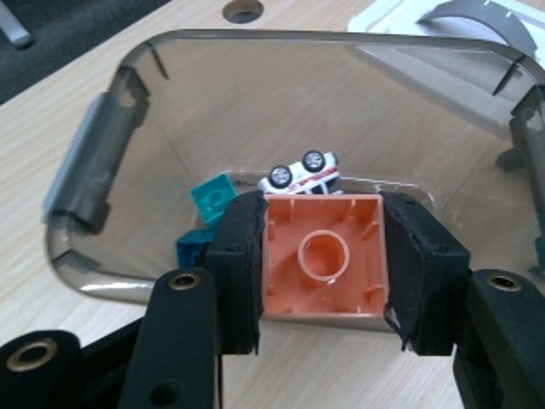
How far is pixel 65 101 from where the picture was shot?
0.393 metres

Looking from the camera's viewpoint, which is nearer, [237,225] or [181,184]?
[237,225]

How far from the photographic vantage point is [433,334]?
75 millimetres

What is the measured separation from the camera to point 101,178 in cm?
19.6

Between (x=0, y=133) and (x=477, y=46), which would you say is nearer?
(x=477, y=46)

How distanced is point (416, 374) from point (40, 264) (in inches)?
11.74

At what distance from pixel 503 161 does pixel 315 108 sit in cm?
12.6

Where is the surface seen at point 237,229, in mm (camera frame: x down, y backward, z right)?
(6, -84, -8)

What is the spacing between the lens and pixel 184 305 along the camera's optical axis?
64 mm

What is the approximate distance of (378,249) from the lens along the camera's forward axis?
94 mm

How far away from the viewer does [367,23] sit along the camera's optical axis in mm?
398

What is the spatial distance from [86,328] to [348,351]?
0.192 metres

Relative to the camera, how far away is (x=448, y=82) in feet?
0.720

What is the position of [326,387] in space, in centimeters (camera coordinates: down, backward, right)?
(12.2, -24.4, 3.6)

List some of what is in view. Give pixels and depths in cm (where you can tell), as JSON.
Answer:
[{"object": "clear plastic bin", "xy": [103, 154]}, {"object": "white toy car", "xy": [304, 174], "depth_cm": 27.1}, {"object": "orange brick", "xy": [322, 258], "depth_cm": 9.8}]

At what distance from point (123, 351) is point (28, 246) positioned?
303 mm

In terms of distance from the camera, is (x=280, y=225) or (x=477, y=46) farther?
(x=477, y=46)

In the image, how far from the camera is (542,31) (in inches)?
14.85
